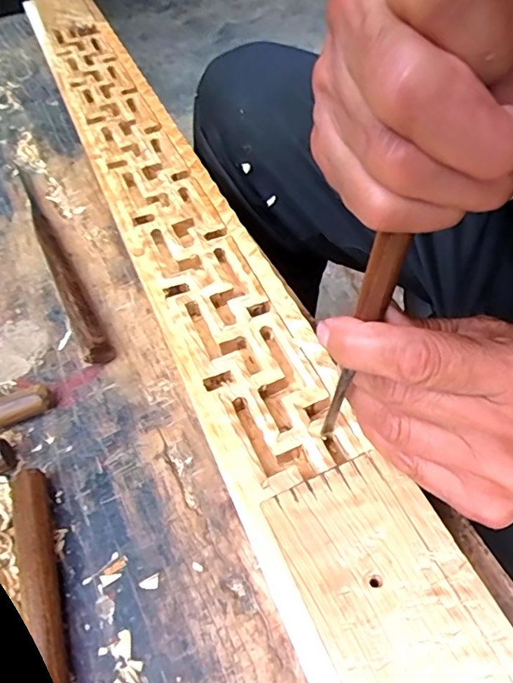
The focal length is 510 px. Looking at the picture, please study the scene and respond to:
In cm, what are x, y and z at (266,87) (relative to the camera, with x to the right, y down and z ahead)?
(0.9, -19.3, 40.0)

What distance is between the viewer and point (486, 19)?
126 millimetres

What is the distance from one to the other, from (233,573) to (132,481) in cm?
7.8

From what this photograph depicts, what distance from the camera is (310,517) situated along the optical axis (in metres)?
0.23

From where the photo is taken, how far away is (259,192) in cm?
43.9

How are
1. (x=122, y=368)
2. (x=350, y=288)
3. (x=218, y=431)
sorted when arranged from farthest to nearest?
(x=350, y=288) > (x=122, y=368) > (x=218, y=431)

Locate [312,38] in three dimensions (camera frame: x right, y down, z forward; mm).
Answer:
(195, -1023, 1768)

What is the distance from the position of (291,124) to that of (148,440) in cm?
25.7

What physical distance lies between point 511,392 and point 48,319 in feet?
1.02

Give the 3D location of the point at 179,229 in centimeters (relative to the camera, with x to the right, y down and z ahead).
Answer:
(-5.5, -8.2, 39.0)

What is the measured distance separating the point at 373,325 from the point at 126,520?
0.17m

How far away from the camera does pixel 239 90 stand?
402 mm

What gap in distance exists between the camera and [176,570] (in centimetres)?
25.7

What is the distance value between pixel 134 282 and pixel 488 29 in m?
0.30

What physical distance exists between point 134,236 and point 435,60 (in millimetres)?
287

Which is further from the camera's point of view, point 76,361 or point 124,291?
point 124,291

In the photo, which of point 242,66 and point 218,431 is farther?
point 242,66

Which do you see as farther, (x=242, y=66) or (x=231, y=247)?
(x=242, y=66)

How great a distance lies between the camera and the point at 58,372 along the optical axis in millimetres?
348

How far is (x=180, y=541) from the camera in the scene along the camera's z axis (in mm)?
266

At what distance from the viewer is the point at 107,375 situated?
0.34 meters

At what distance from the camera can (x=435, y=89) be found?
130 millimetres

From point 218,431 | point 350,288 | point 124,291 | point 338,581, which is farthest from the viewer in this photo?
point 350,288
